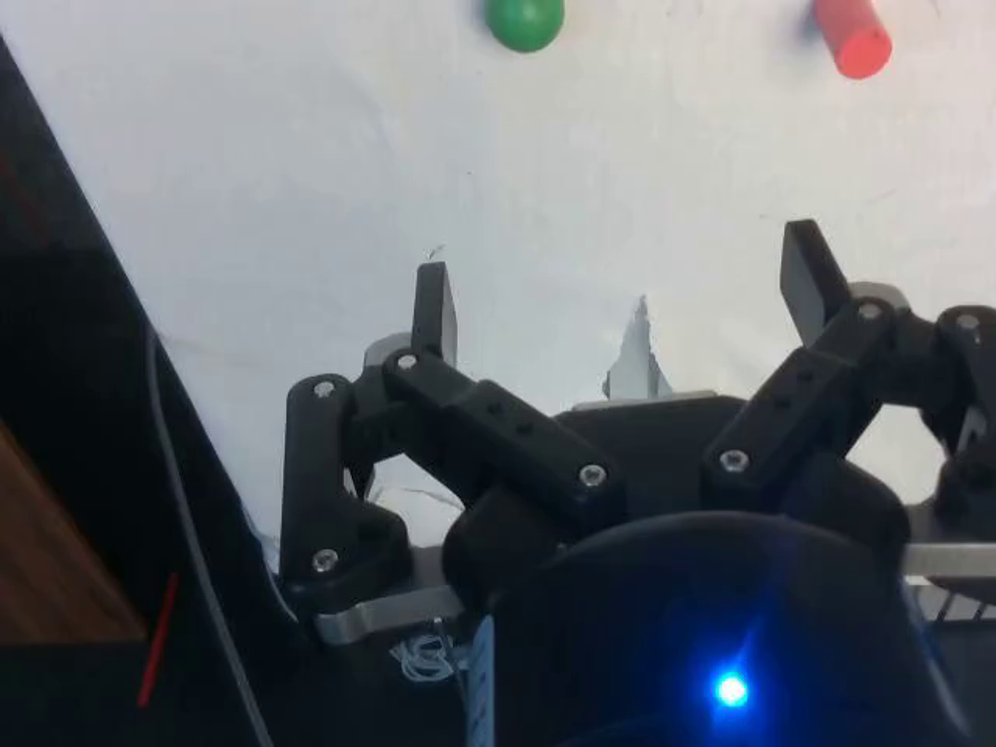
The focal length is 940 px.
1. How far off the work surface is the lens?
It's 0.526 metres up.
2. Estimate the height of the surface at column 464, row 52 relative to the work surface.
Its height is 0.000 metres.
